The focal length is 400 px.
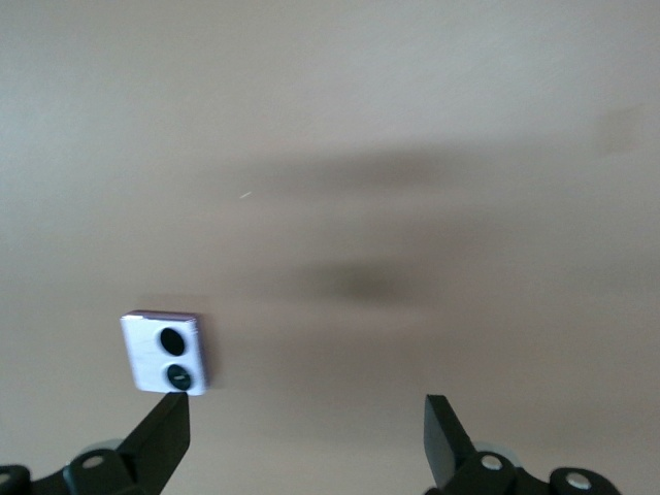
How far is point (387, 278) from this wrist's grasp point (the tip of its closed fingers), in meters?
0.184

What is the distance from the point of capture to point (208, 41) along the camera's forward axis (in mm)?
298

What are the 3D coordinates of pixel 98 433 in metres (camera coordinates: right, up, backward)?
(-0.275, -0.213, -0.464)

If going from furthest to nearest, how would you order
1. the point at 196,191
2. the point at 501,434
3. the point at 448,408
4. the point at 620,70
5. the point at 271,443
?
the point at 271,443 → the point at 501,434 → the point at 196,191 → the point at 620,70 → the point at 448,408

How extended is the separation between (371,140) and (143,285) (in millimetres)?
255

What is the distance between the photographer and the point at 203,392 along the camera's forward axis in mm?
403

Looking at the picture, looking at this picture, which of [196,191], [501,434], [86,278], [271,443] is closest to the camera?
[196,191]

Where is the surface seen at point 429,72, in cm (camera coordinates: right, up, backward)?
(6.7, 12.6, -27.8)

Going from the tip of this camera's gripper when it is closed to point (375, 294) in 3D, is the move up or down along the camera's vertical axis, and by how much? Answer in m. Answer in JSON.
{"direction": "up", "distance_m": 0.026}

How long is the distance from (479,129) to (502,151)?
2.3 centimetres

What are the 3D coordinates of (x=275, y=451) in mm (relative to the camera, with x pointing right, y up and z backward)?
(-61, -211, -422)

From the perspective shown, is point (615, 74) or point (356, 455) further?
point (356, 455)

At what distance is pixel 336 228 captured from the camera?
12.94 inches

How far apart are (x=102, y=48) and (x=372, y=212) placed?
251 mm

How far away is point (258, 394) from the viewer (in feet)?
1.315

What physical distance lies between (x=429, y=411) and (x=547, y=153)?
0.222 m

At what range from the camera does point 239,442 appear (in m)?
0.427

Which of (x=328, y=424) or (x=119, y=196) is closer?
(x=119, y=196)

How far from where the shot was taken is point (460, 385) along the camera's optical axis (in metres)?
0.355

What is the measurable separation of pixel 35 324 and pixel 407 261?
399 millimetres

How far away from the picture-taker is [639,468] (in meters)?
0.349

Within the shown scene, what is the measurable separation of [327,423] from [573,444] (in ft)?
0.738

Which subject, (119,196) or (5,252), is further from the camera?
(5,252)

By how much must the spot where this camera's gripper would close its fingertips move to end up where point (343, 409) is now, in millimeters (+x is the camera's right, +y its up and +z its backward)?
(21, -91, -223)

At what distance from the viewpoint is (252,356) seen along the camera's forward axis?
387 millimetres

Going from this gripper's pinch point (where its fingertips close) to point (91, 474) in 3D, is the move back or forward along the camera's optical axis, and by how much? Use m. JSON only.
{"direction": "back", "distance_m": 0.066}

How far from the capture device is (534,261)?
308 millimetres
